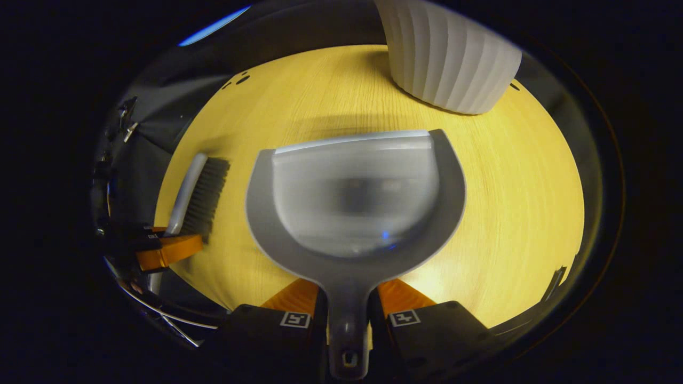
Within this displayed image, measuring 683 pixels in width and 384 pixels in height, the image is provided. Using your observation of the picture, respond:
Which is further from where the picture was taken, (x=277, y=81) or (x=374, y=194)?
(x=277, y=81)

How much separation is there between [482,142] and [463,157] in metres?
0.052

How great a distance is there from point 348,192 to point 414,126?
12.8 cm

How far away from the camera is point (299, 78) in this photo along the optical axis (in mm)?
259

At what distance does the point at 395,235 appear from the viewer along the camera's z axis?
0.487 feet

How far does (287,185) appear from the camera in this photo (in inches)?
6.93

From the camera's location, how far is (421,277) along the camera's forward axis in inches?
5.33

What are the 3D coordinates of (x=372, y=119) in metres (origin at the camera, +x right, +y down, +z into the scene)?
(0.038, -0.111, 0.196)

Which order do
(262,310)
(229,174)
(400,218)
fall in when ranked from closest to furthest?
(262,310) → (400,218) → (229,174)

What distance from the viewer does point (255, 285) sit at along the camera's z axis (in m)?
0.160

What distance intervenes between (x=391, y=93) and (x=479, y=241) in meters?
0.256

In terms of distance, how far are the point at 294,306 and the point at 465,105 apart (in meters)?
0.292

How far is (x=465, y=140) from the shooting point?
165mm

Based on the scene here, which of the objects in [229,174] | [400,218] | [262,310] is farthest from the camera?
[229,174]

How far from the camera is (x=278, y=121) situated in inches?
8.76

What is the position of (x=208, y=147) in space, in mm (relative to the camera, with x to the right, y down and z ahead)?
(-262, -109, 244)

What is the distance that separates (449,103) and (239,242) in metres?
0.338

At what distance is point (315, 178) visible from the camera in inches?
6.79

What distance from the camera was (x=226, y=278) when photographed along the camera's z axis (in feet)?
0.553

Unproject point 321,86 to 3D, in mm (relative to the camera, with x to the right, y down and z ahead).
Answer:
(-37, -217, 236)

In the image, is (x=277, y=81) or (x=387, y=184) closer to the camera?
(x=387, y=184)

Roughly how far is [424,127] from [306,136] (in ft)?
0.502

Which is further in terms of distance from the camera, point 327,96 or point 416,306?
point 327,96
